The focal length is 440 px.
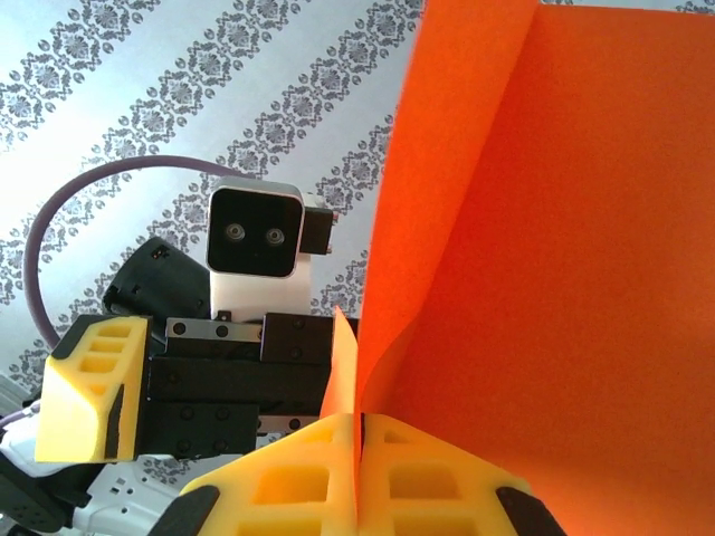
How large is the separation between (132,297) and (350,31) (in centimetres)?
57.9

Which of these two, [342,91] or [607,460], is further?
[342,91]

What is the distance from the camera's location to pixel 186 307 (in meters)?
0.269

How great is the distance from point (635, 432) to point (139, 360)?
0.187 metres

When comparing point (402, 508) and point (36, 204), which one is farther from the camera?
point (36, 204)

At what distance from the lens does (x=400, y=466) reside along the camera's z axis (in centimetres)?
7.1

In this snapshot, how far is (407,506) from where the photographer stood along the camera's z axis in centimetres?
6.0

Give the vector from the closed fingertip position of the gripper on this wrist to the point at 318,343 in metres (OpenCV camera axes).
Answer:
(-0.020, 0.000, 0.128)

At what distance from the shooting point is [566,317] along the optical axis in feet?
0.520

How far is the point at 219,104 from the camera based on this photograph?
669 millimetres

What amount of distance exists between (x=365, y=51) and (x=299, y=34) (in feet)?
0.341

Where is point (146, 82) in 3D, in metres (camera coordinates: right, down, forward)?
(-0.314, -0.284, 0.648)

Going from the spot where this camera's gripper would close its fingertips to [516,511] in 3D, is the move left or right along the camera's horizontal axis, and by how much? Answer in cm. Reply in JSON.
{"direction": "right", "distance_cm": 2.0}

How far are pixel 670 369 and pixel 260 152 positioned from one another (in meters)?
0.641

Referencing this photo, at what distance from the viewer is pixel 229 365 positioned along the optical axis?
0.211 m

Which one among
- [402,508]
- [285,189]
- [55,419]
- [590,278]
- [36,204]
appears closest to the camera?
[402,508]

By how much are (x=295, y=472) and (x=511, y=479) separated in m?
0.034

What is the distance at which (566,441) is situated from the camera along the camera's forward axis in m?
0.153

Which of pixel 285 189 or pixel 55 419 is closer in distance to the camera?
pixel 55 419

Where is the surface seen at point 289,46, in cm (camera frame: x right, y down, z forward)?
(-10.3, -34.6, 66.6)

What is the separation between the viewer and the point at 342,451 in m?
0.074

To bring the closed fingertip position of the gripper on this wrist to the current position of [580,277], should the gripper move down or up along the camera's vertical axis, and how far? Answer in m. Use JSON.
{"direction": "up", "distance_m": 0.034}

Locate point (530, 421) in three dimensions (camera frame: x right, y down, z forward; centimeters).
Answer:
(6.1, 5.3, 15.5)

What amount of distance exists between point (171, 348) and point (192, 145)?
547mm

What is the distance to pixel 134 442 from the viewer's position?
0.179 m

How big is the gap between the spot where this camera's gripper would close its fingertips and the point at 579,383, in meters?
0.100

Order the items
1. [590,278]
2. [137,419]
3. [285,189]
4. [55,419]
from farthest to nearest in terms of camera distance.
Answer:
1. [285,189]
2. [137,419]
3. [590,278]
4. [55,419]
